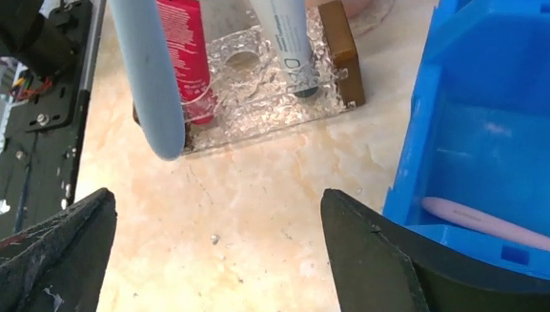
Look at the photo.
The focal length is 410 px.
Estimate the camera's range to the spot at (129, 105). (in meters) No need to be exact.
Roughly 0.45 m.
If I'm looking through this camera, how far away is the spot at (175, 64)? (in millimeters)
The spot at (175, 64) sits about 318 mm away.
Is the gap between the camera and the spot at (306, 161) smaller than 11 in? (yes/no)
no
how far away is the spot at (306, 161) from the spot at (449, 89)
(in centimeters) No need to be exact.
I get 13 cm.
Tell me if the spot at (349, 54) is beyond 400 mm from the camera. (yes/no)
no
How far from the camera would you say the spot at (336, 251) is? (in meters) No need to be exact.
It's roughly 0.14 m from the lens.
